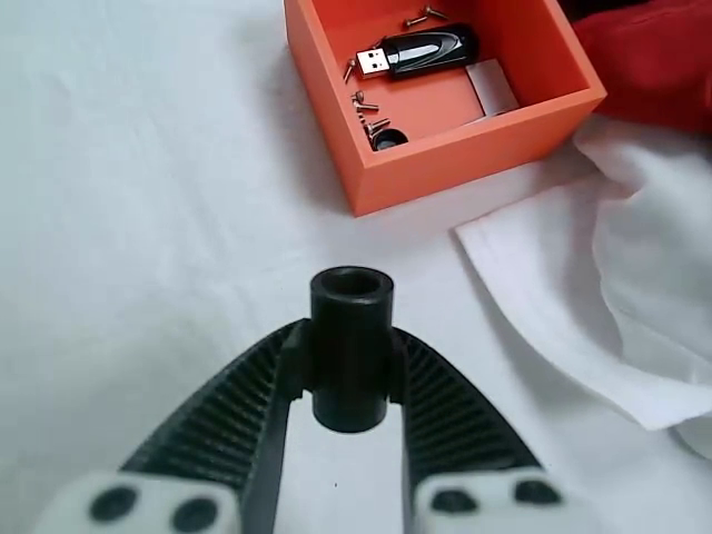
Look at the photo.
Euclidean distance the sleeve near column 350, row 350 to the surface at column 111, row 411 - 13 centimeters.
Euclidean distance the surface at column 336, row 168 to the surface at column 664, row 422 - 17 centimeters.
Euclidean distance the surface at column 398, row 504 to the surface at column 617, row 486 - 9 centimeters.
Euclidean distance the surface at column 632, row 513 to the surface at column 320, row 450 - 13 centimeters.
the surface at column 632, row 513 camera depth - 21 centimeters.
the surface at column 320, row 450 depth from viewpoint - 20 centimeters.
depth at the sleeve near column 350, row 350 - 13 centimeters.
